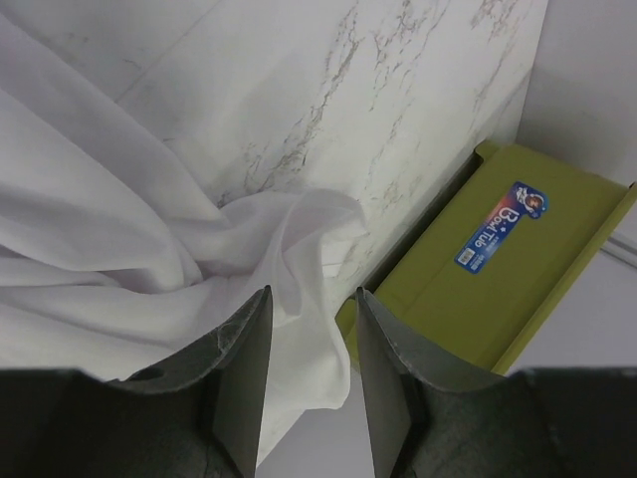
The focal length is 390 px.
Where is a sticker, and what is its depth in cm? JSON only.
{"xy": [523, 201], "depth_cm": 42.5}
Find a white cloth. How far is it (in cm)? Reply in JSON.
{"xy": [122, 264], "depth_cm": 14.7}
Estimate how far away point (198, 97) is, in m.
0.178
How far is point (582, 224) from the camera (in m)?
0.395
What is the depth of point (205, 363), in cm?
7.7
